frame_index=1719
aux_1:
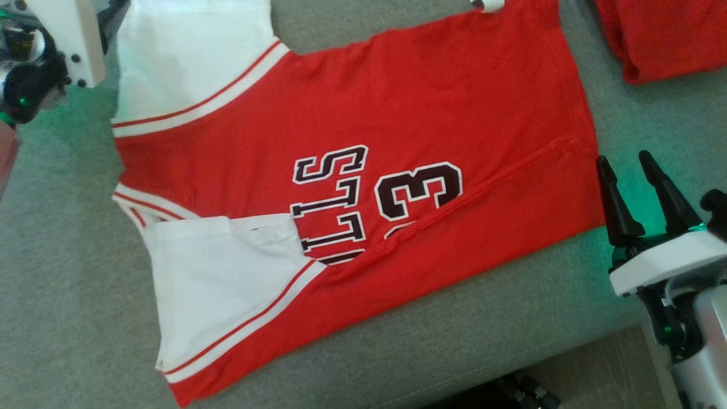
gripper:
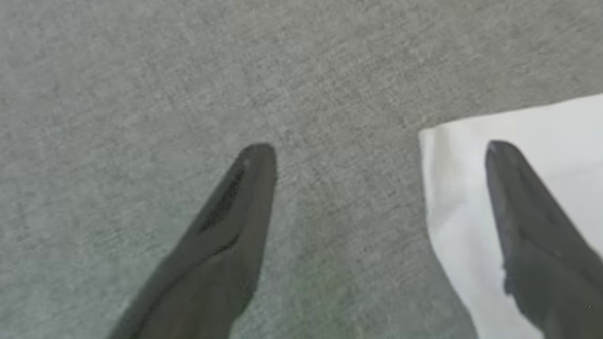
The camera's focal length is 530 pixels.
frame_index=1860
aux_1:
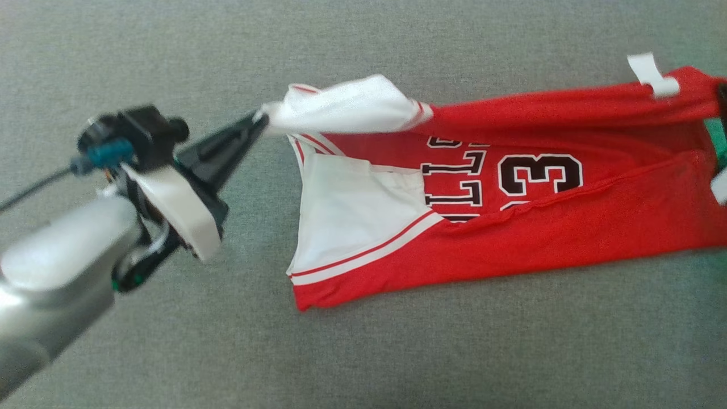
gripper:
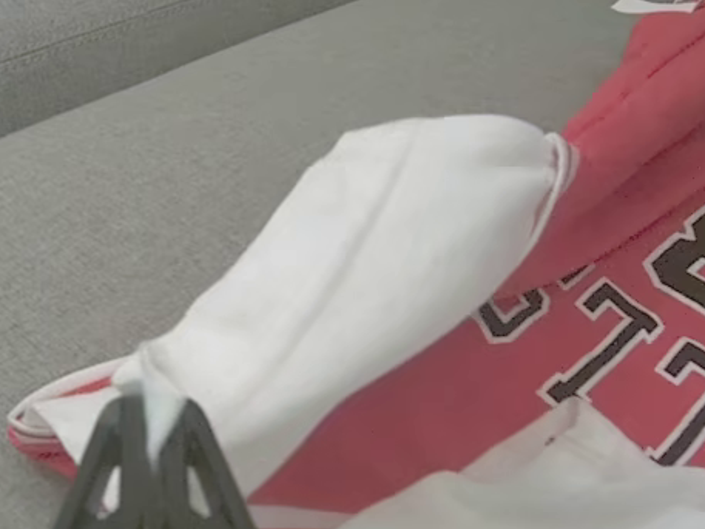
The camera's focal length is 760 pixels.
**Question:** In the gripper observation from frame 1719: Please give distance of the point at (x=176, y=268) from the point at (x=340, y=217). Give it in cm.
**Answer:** 4.7cm

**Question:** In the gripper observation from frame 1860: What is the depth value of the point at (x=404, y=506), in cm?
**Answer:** 20.0cm

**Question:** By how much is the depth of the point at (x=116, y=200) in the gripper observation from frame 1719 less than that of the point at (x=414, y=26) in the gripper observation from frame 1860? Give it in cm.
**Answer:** 33.1cm

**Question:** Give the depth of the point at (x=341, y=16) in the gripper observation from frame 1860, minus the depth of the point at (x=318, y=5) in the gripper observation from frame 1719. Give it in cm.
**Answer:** 34.1cm

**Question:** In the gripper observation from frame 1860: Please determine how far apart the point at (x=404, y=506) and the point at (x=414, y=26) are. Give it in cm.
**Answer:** 32.2cm

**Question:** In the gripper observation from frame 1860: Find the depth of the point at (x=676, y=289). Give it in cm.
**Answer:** 29.1cm

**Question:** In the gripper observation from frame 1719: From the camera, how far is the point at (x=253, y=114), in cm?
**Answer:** 12.6cm

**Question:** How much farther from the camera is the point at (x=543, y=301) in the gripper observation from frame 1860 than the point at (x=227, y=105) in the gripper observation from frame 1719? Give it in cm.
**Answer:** 14.4cm

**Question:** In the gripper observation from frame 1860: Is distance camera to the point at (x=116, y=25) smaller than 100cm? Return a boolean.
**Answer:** True

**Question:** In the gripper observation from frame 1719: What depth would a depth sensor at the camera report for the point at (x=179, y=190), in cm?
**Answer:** 12.4cm

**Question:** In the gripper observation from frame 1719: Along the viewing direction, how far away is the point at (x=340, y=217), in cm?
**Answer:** 11.9cm

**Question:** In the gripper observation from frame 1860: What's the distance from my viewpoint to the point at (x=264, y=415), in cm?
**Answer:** 11.2cm

